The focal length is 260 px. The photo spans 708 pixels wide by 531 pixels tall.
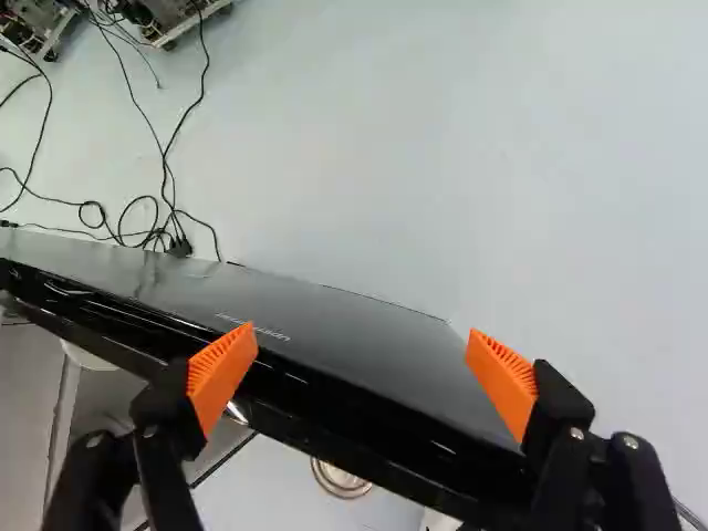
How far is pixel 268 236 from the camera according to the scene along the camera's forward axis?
104.2 centimetres

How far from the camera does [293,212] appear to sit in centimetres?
102.3

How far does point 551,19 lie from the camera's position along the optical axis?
868 millimetres

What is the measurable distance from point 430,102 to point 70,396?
1180 mm

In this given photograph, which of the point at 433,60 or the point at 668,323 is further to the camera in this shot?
the point at 433,60

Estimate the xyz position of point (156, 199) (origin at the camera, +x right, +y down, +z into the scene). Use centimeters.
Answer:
(-93.8, -34.2, 117.8)

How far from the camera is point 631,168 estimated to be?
79.3cm

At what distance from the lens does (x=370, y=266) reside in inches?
37.12

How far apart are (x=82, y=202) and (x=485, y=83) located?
188.4 cm

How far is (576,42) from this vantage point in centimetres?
84.6

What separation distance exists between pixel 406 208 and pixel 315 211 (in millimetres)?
339

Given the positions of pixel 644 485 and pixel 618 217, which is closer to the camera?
pixel 644 485

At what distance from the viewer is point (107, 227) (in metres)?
1.232

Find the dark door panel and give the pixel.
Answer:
(364, 343)

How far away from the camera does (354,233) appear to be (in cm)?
96.3

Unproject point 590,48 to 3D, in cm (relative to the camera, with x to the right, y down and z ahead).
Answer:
(74.1, -74.9, 83.7)

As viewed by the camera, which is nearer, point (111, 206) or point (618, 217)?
point (618, 217)

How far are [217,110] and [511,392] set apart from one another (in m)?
1.450
